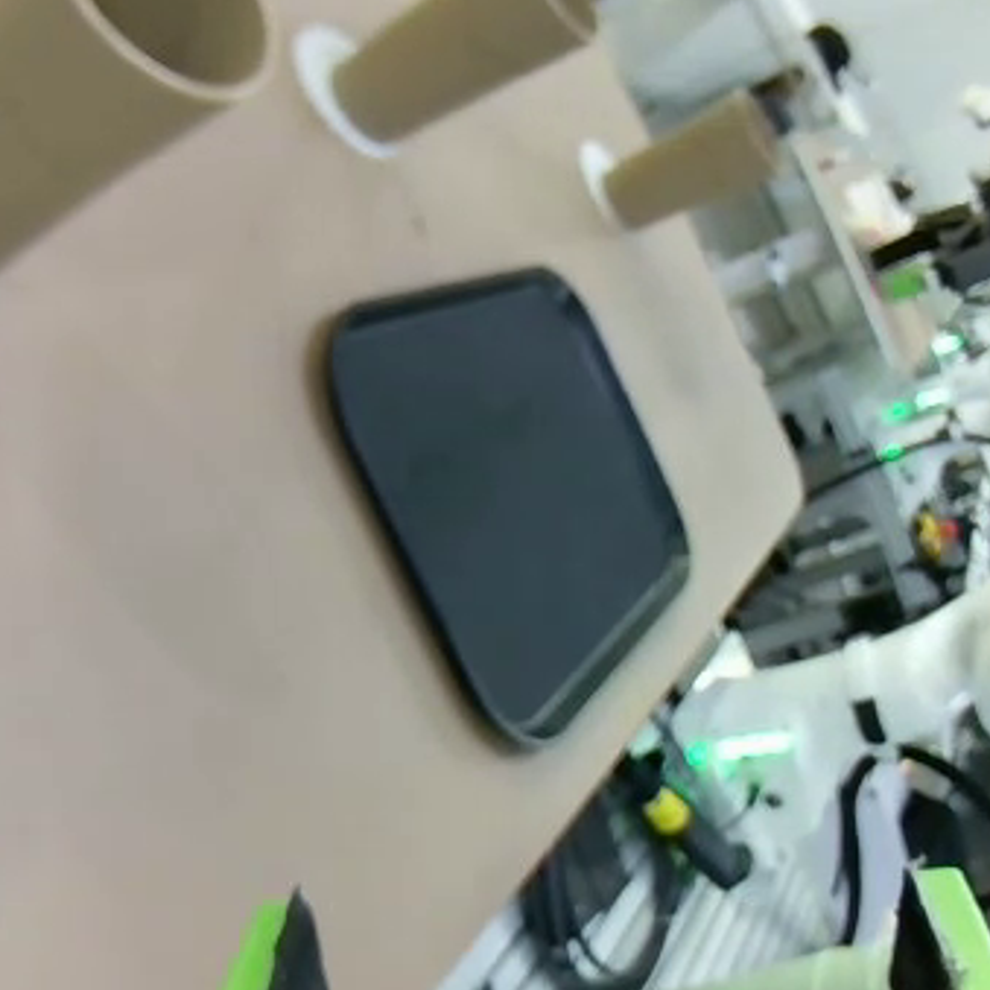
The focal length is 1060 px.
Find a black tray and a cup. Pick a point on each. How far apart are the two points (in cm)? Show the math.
Black tray: pixel (492, 430), depth ≈ 65.4 cm
Cup: pixel (94, 77), depth ≈ 25.5 cm
Gap across the image ≈ 11.4 cm
Depth gap = 65.4 − 25.5 = 39.9 cm
Total distance = √(gap across the image² + depth gap²) = √(11.4² + 39.9²) = 41.5 cm
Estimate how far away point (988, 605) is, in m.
0.966
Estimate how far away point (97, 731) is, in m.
0.363
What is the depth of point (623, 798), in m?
0.916
